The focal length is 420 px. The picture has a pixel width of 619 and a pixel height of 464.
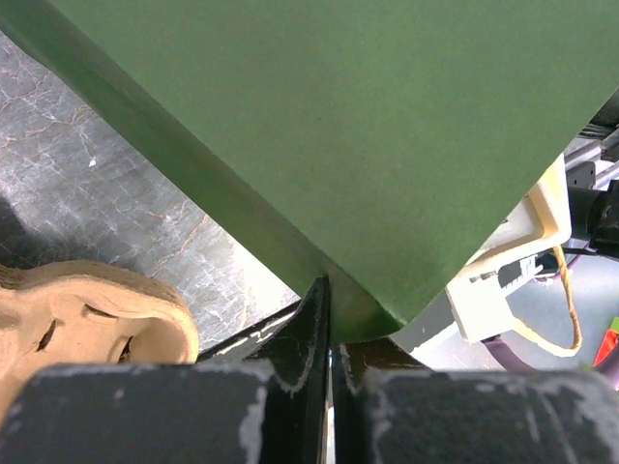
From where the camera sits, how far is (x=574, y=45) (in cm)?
10.1

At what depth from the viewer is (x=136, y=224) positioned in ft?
0.964

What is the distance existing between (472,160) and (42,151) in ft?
0.850

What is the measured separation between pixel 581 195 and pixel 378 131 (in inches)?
18.84

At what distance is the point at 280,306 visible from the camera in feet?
1.189

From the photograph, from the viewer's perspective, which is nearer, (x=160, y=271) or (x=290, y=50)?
(x=290, y=50)

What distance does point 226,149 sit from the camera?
0.098 metres

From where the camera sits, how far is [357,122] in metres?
0.098

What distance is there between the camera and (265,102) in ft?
0.324

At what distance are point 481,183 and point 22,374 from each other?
0.882ft

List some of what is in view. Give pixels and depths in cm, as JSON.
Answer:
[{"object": "paper bag", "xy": [354, 116], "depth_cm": 9.8}]

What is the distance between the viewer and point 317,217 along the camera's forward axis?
97 millimetres

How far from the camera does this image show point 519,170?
97 mm

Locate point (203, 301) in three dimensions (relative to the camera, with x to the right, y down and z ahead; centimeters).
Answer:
(-8.1, 5.3, 32.7)

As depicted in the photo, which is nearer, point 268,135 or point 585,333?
point 268,135

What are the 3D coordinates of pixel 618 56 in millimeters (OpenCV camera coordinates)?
(79, -45, 101)

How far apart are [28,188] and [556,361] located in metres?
0.692

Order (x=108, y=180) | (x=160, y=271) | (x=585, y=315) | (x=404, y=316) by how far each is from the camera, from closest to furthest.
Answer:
(x=404, y=316)
(x=108, y=180)
(x=160, y=271)
(x=585, y=315)
